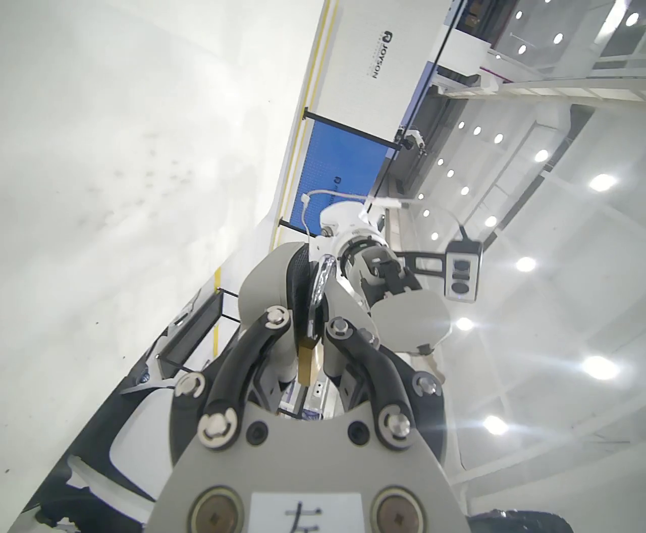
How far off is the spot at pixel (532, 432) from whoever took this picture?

About 11.3 feet.

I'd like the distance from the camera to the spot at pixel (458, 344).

I'd say 16.0 feet.

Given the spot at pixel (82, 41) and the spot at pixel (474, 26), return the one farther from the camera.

The spot at pixel (474, 26) lies farther out.

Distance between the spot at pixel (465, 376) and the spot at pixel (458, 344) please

About 2.0 feet apart.

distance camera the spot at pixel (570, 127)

It's about 12.2 feet away.

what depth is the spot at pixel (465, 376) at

It's roughly 14.9 feet from the lens.

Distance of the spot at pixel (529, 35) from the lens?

Maybe 13.6 feet.

